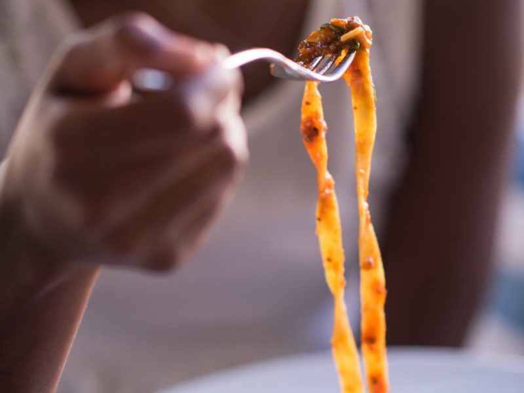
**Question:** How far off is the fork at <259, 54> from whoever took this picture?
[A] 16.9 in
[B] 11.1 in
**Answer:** A

